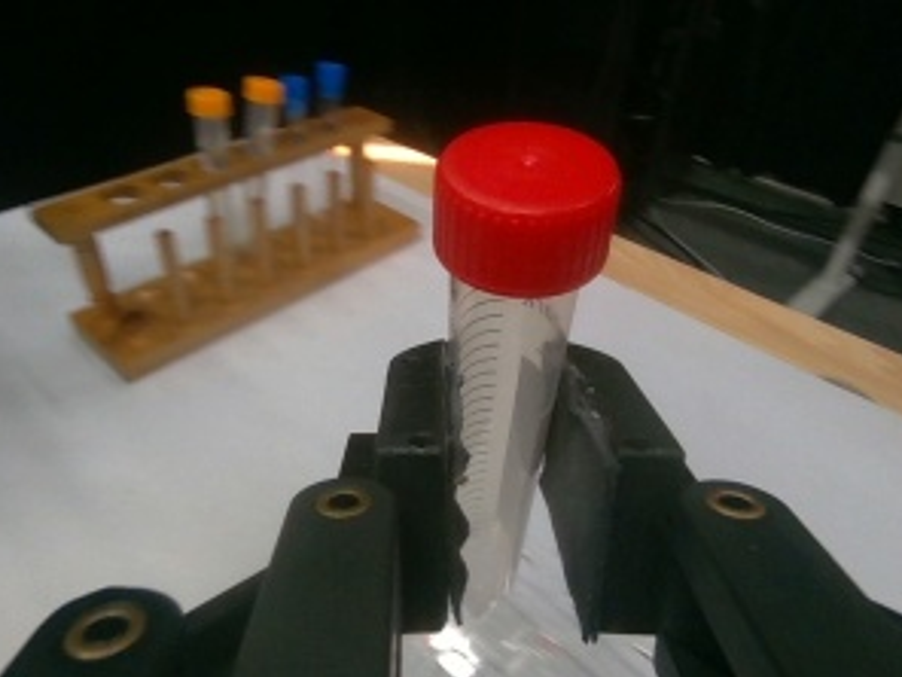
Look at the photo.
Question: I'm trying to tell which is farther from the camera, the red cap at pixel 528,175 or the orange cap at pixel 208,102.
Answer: The orange cap.

